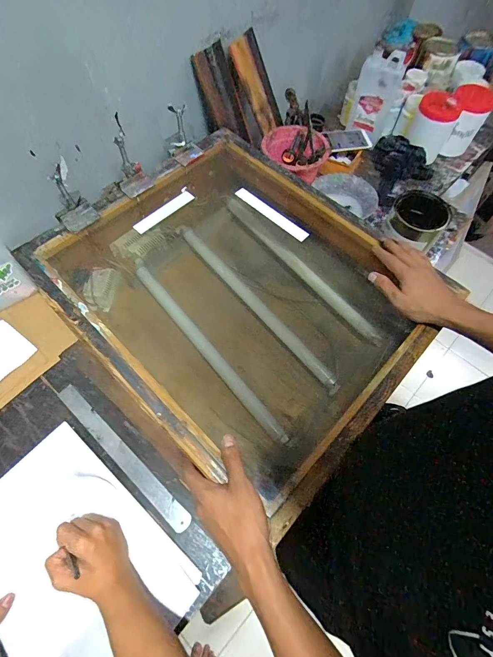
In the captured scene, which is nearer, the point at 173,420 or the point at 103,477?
the point at 173,420

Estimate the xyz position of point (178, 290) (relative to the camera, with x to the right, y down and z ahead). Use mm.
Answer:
(-138, -77, 667)

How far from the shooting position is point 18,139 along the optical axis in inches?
22.77

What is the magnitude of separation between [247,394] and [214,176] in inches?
19.71

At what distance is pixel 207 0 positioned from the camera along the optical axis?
0.626 m

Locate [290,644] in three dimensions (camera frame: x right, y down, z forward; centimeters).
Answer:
(4.1, 29.0, 30.4)

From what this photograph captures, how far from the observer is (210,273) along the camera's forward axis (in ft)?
2.291

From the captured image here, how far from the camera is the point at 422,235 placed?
62.7 centimetres

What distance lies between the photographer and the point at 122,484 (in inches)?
21.10

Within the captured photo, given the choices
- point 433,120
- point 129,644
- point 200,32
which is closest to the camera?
point 129,644

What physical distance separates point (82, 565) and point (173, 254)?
21.08 inches

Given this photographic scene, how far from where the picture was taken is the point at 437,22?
86.5cm

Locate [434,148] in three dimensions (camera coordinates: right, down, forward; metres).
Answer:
(0.488, -0.468, 0.863)

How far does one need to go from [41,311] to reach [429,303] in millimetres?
719

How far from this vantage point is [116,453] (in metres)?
0.568

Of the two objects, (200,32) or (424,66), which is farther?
(424,66)

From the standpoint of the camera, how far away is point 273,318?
0.616m

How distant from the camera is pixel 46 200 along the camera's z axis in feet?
2.075

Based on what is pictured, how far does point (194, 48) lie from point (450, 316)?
74.0 centimetres

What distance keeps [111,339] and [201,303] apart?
8.47 inches

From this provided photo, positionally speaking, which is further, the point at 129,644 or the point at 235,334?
the point at 235,334

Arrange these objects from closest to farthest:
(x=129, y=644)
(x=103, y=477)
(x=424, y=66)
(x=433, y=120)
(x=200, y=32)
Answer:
(x=129, y=644)
(x=103, y=477)
(x=200, y=32)
(x=433, y=120)
(x=424, y=66)

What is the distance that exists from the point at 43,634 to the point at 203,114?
98.8 centimetres
